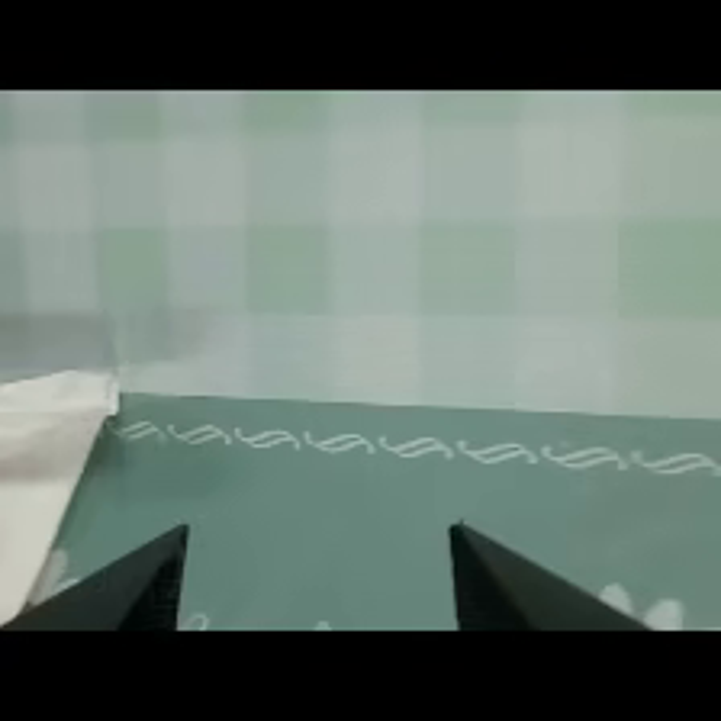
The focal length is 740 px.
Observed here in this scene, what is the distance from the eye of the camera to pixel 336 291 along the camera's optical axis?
0.334 m

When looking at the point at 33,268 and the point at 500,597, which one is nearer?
the point at 500,597

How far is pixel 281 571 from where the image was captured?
35.7cm

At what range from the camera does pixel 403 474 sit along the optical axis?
13.22 inches

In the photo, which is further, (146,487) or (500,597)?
(146,487)

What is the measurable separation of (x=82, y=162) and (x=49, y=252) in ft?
0.155

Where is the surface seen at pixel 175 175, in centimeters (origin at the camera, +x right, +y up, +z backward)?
(-6.4, 10.6, -34.5)

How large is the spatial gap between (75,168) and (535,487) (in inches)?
10.28

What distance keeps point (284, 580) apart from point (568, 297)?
0.184 metres

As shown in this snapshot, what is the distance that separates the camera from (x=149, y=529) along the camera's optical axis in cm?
37.6

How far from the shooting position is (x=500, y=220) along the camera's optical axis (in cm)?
31.2

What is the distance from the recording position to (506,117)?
1.003 feet

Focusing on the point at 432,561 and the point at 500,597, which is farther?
the point at 432,561

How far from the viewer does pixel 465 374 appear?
32.3 centimetres

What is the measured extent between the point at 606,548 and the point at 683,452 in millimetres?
51

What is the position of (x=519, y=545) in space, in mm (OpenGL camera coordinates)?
(91, -63, -325)

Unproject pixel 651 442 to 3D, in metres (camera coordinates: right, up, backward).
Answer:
(0.140, -0.017, -0.306)

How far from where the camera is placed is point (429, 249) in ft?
1.052

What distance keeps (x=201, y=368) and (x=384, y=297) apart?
3.75 inches

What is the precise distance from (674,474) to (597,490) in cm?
3.1

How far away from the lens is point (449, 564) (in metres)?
0.333
